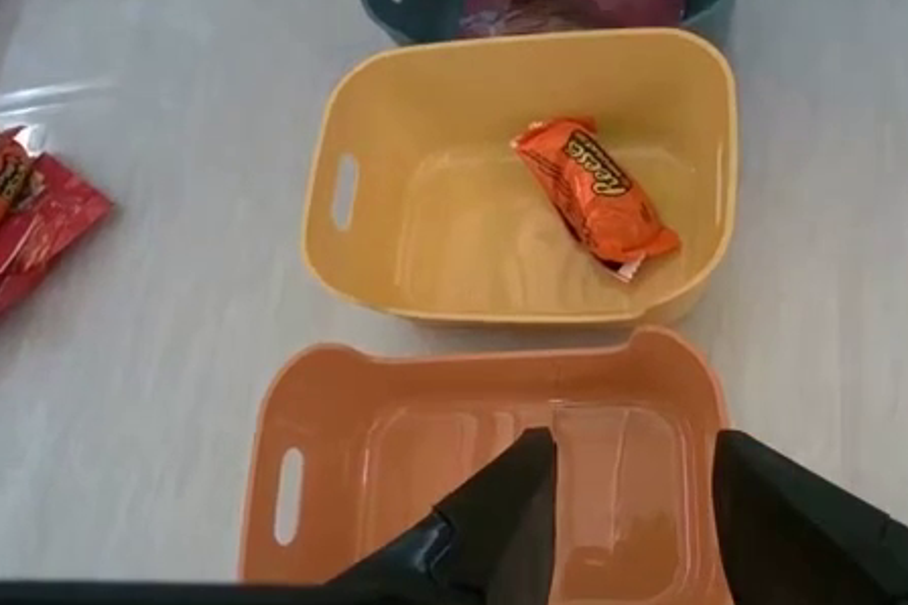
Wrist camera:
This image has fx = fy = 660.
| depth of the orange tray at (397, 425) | 0.268 m. |
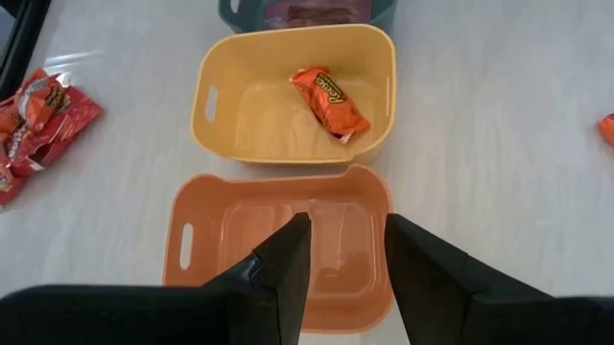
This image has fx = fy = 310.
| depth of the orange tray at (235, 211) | 0.269 m. |
